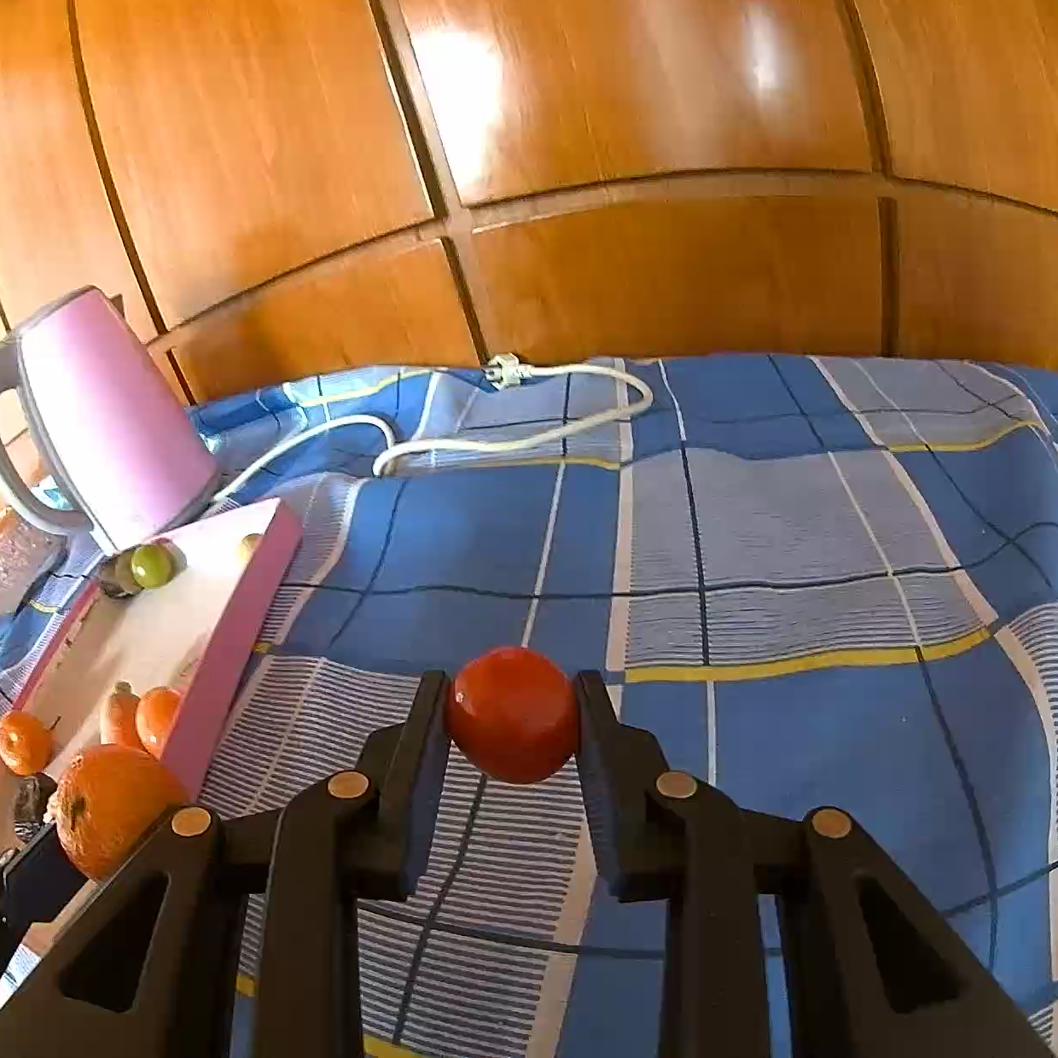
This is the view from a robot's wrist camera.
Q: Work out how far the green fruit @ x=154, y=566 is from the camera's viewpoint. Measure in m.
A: 0.320 m
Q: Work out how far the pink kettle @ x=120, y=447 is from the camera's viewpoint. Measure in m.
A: 0.345 m
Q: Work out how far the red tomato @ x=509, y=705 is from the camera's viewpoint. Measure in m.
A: 0.104 m
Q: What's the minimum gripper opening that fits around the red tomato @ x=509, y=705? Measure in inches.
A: 1.2 in
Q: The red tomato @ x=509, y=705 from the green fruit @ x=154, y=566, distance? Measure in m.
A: 0.339 m
